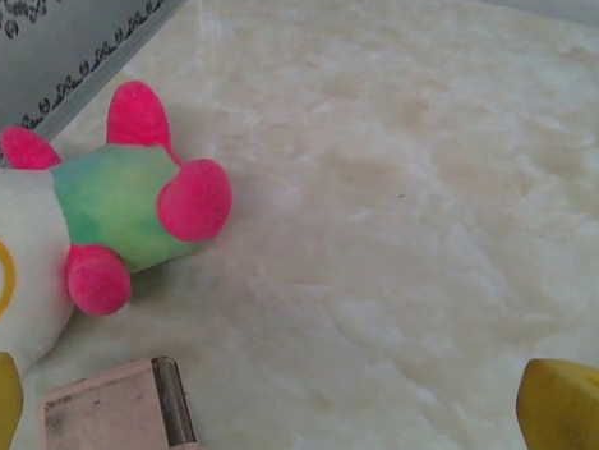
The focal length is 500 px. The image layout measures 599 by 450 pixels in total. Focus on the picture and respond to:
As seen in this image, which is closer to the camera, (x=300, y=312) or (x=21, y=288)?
(x=21, y=288)

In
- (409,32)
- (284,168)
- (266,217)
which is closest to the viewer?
(266,217)

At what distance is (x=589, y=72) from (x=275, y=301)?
35.1 cm

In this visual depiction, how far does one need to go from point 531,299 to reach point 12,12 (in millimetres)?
414

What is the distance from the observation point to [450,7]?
49.1cm

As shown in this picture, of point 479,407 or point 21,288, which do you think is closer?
point 21,288

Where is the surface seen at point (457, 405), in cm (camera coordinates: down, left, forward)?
(9.3, -8.1, 26.8)

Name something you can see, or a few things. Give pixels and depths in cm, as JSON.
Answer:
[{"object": "plush toy", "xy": [18, 233], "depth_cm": 22.4}]

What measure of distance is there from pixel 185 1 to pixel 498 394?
1.388ft

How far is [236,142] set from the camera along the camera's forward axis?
36.7cm

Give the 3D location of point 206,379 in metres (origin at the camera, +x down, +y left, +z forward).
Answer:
(0.080, 0.049, 0.264)

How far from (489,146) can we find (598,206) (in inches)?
3.21

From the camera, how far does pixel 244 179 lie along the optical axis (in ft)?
1.135

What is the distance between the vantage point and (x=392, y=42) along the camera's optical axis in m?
0.451

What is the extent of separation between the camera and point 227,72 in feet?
1.355

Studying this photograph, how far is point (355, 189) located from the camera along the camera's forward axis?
347mm

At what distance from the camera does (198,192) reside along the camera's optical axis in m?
0.248

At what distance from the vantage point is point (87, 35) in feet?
1.463
